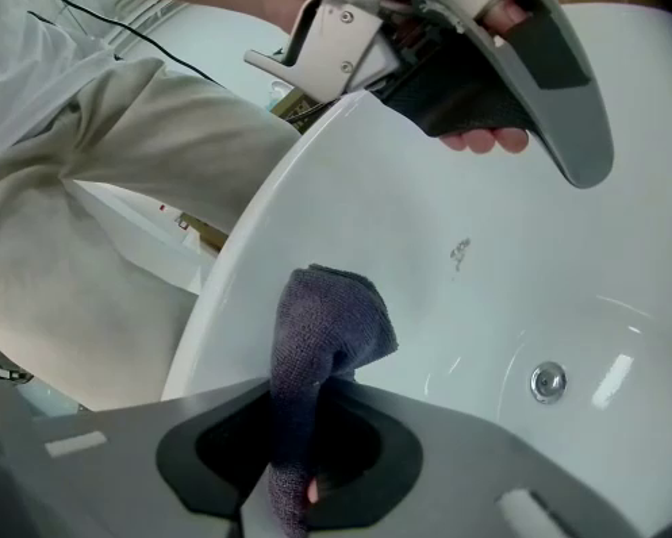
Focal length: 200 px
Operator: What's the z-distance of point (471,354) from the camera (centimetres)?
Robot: Approximately 27.2 centimetres.
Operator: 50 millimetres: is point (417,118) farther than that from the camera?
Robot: yes
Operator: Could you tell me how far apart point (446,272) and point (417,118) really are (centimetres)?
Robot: ~17.5 centimetres
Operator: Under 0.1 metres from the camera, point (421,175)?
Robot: no
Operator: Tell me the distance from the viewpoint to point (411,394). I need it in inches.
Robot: 9.3 inches.
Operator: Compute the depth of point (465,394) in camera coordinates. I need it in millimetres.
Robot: Looks like 273 millimetres.
